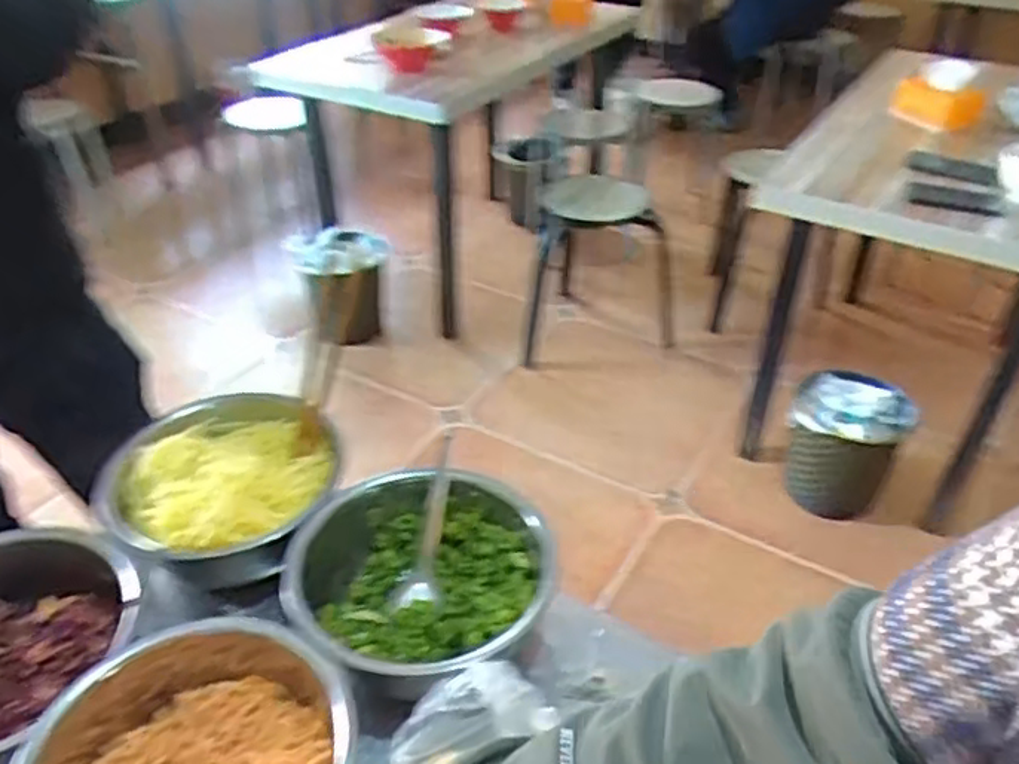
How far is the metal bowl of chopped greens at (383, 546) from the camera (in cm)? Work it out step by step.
Endpoints: (298, 568), (556, 568)
Actual span: about 21.0 cm
Span in the image = 556 - 298 = 258 px
Focal length: about 850 px
Depth = focal length * actual span / span in the image = 850 * 21.0 / 258 = 69.2 cm
